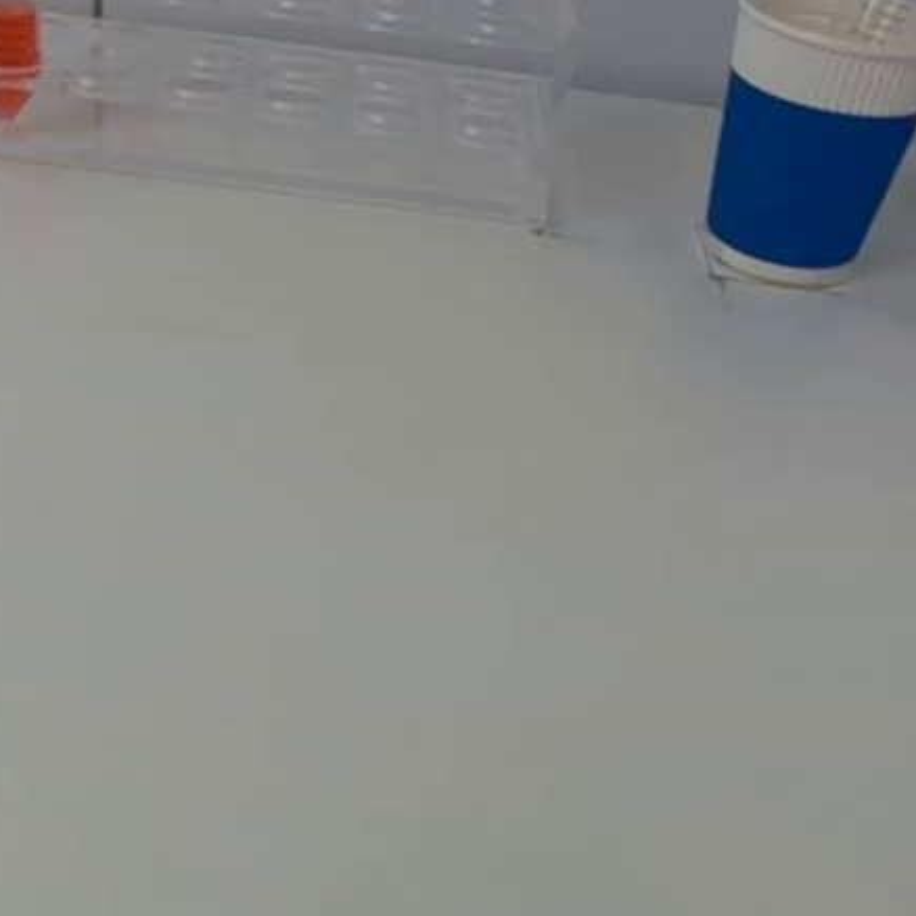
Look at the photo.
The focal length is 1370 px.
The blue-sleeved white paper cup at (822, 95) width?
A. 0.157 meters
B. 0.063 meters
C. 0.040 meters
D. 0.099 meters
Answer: B.
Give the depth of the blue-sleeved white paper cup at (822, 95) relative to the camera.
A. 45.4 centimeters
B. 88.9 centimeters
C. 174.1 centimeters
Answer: A.
